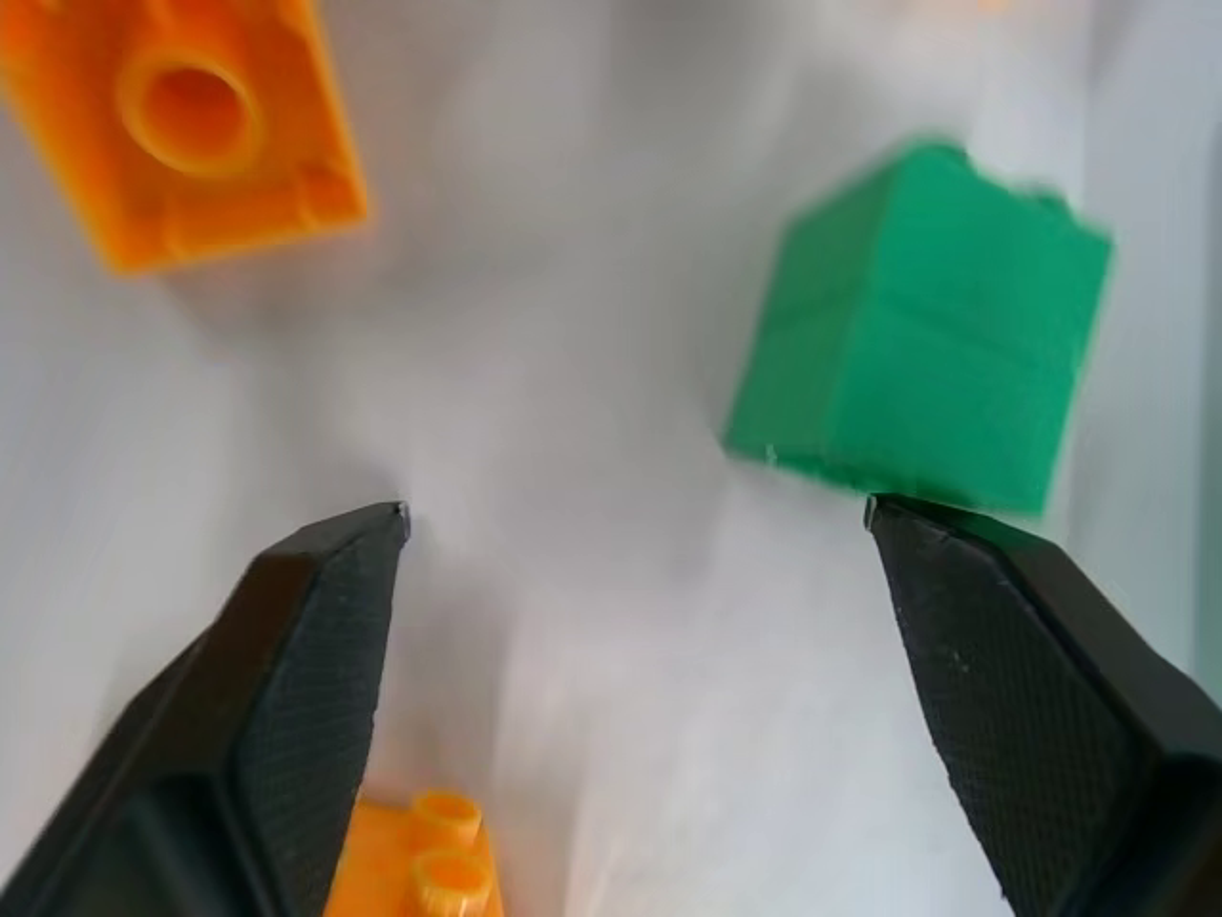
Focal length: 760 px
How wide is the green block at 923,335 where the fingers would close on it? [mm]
I'd put it at 44mm.
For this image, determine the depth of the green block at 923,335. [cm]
Approximately 9.0cm.
